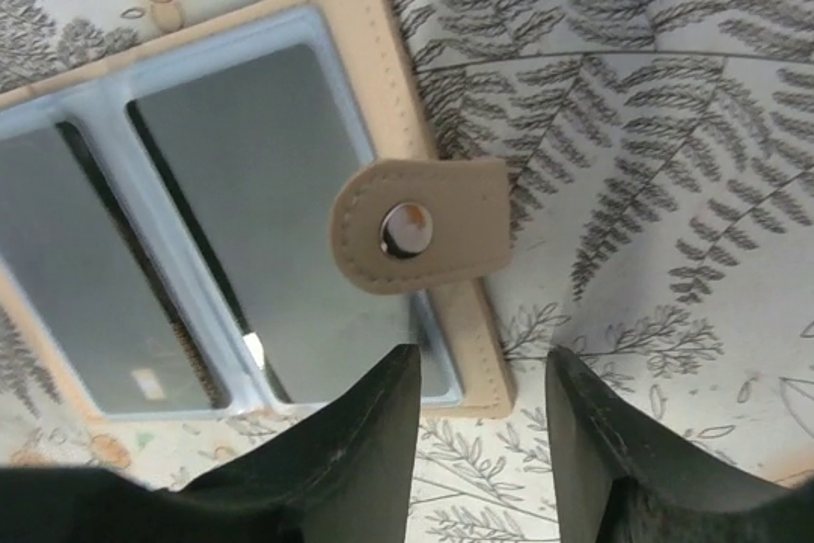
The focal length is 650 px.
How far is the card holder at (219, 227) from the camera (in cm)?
16.2
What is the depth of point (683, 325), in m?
0.137
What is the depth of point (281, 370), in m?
0.174
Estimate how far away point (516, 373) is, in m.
0.157
